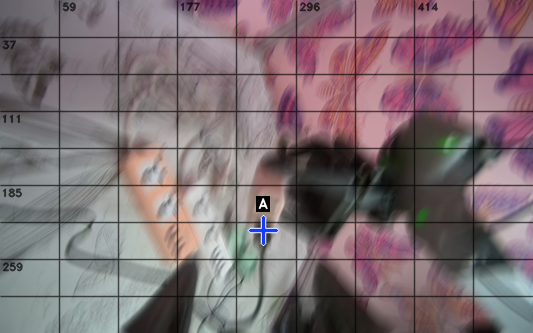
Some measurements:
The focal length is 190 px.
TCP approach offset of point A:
5 centimetres
